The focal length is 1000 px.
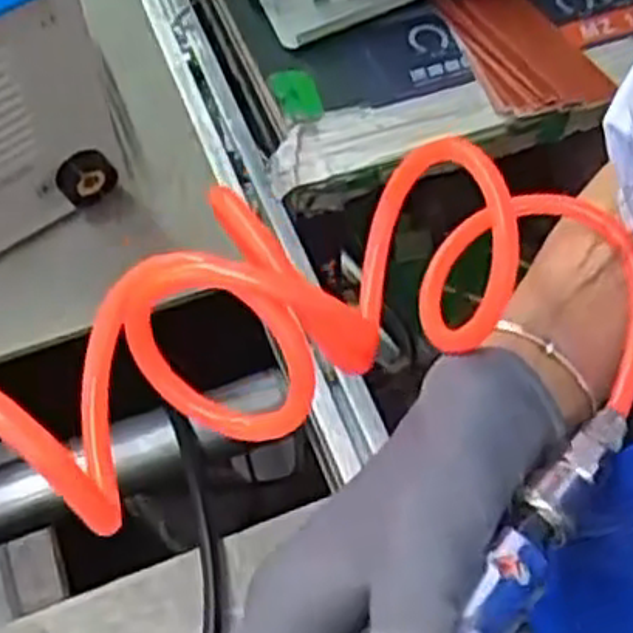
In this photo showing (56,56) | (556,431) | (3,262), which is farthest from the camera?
(3,262)

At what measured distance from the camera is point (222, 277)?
30.5 cm

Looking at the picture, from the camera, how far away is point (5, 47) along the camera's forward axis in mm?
591

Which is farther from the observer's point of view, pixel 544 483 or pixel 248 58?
pixel 248 58

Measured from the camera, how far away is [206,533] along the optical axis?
2.116 feet

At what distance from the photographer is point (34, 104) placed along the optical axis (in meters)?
0.650

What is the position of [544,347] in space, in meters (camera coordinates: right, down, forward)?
(0.084, 0.011, 0.368)

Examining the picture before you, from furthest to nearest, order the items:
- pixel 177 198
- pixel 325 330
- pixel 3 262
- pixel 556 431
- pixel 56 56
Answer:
pixel 177 198 → pixel 3 262 → pixel 56 56 → pixel 556 431 → pixel 325 330

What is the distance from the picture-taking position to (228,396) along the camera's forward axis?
0.701 metres

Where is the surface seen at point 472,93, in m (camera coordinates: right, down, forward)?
(0.126, -0.180, 0.794)

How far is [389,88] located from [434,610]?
0.572 m

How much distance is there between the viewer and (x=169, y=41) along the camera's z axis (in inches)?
33.93

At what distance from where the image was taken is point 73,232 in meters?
0.747

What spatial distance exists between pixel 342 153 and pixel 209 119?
127 mm

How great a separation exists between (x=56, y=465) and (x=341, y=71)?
593mm

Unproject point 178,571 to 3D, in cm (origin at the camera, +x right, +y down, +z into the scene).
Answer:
(-8.2, 15.3, 62.8)

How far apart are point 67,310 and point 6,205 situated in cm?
8.5

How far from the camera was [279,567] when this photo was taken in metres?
0.326

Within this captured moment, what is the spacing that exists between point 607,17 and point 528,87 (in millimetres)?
112

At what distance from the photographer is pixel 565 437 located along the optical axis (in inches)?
14.49

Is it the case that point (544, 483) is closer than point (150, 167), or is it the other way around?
point (544, 483)

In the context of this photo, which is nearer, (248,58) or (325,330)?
(325,330)

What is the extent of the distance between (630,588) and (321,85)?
0.533 m
